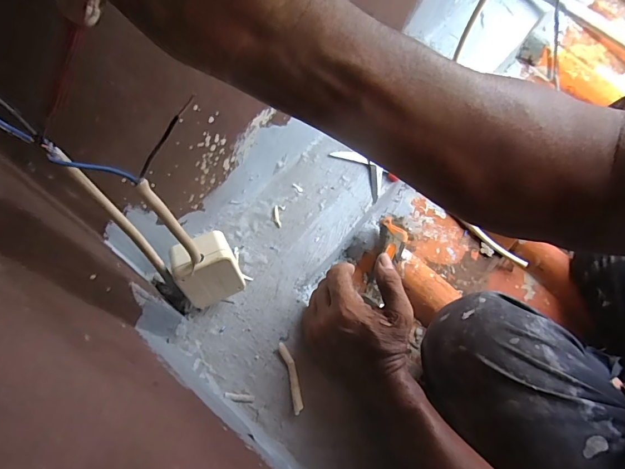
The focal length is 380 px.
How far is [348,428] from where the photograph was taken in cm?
39.7

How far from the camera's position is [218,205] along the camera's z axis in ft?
1.481

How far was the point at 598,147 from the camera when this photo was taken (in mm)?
232

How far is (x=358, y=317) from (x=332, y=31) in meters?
0.266

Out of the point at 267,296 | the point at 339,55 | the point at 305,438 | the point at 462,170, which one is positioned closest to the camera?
the point at 339,55

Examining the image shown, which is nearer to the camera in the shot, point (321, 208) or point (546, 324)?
point (546, 324)

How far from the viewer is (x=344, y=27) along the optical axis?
187 mm

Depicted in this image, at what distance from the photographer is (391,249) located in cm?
52.0

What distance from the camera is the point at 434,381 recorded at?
1.258ft

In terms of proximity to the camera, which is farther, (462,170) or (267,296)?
(267,296)

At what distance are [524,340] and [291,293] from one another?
0.256m

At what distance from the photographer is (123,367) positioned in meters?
0.225

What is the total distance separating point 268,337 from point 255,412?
0.077m

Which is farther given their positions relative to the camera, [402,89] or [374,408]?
[374,408]

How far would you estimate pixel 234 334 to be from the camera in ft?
1.414

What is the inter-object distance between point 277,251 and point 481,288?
0.319 metres

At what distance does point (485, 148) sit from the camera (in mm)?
224

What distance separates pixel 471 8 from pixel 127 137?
0.661 m

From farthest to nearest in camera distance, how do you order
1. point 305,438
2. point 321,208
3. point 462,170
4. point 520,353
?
point 321,208
point 305,438
point 520,353
point 462,170

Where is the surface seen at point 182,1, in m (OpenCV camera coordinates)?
(-0.057, -0.103, 0.174)

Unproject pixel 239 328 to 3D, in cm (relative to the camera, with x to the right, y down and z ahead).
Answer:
(-8.1, 10.6, 43.5)

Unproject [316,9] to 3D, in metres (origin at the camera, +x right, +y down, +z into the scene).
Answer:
(0.002, -0.105, 0.178)

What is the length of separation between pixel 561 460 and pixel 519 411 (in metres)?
0.048
